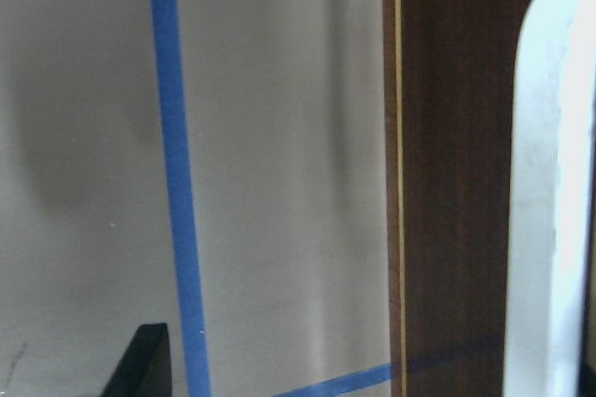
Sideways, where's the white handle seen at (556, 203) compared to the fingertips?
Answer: right by 4.8 centimeters
